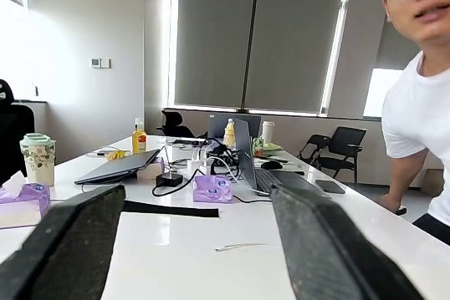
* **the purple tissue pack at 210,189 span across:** 3.2 in.
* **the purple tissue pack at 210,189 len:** 4.5 in.
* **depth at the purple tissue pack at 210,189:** 29.4 in.
